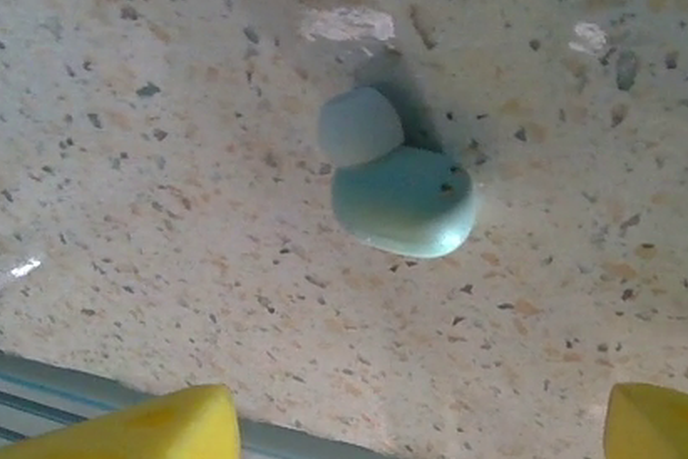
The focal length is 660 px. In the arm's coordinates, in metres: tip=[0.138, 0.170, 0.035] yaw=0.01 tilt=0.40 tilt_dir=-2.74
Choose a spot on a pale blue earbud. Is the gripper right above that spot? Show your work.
Pale blue earbud: pixel (400, 193)
Where the gripper would land: (472, 297)
Gap right in the image ≈ -0.008 m
Gap up in the image ≈ 0.028 m
Image right, in the arm's axes = (cos(yaw), sin(yaw)) = (cos(0.01), sin(0.01)) = (1.000, 0.010)
Image up, in the arm's axes = (-sin(yaw), cos(yaw)) = (-0.010, 1.000)
Move = gap right × image right + gap up × image up = -0.008 × (1.000, 0.010) + 0.028 × (-0.010, 1.000) = (-0.008, 0.028) m
Goal = tip + move = (0.138, 0.170) + (-0.008, 0.028) = (0.130, 0.198) m
Distance to move = √((-0.008)² + 0.028²) = 0.029 m
Lined up (within 0.02 m)? 0.029 ≥ 0.02, so no
